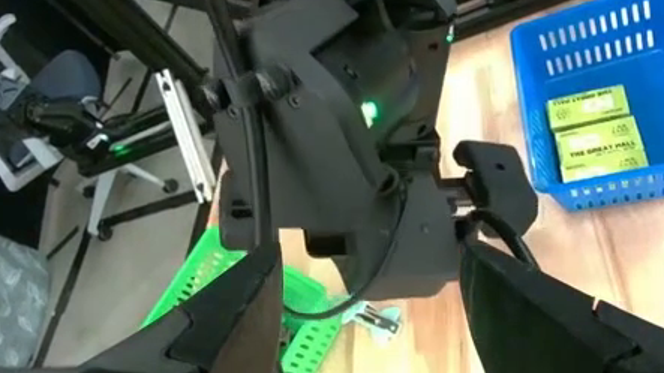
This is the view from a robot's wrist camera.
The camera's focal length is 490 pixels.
Input: Say the move that gets the fingers lined up with the blue basket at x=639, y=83.
Output: Right by 8 inches, up by 0 inches.
Input: What is the depth gap between the gripper fingertips and the blue basket, along the approach direction only?
Output: 11 inches.
